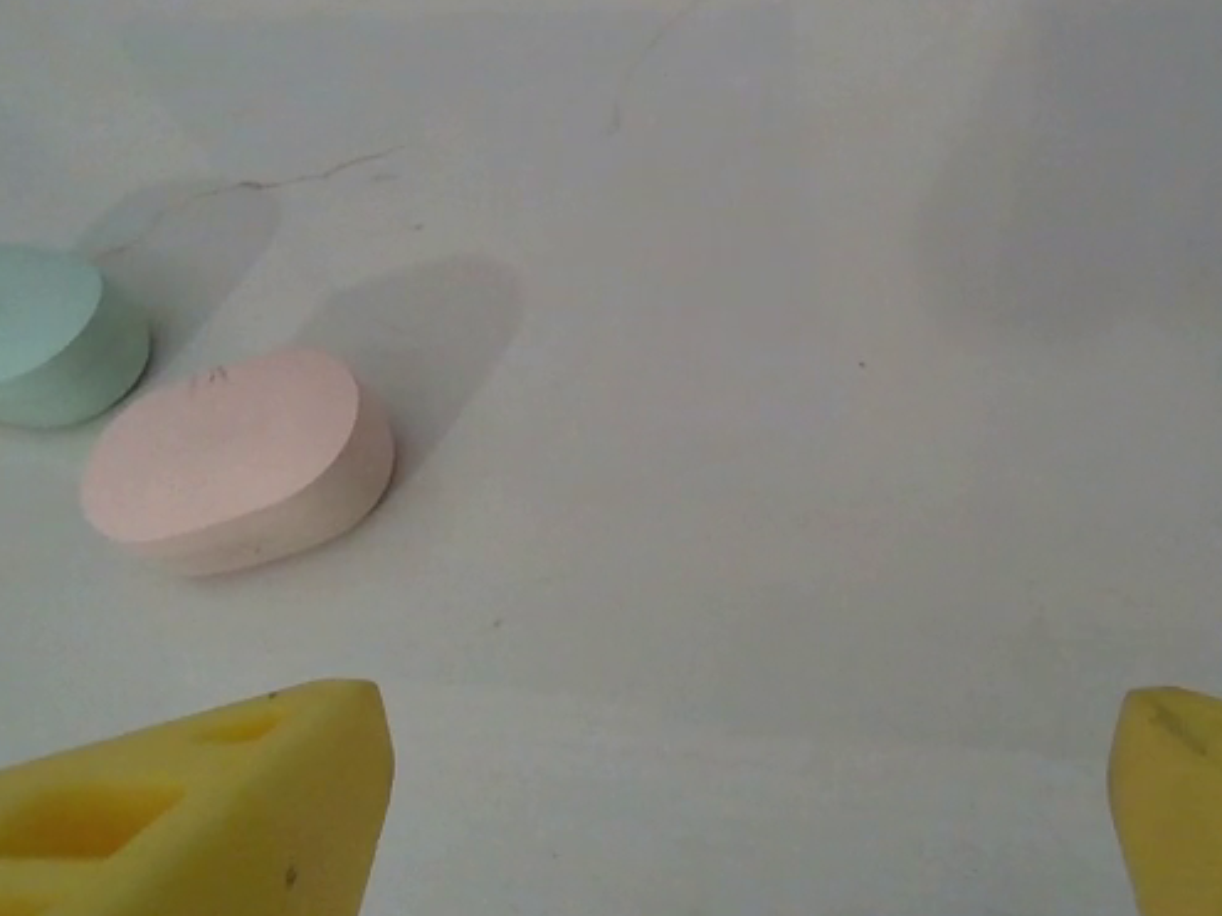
width of the pink case ... 0.04 m
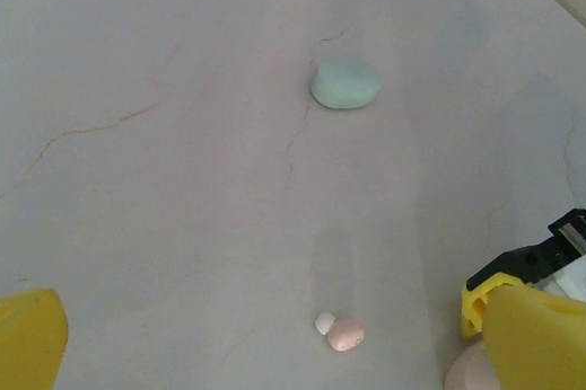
width of the closed mint case at (x=346, y=85) ... 0.06 m
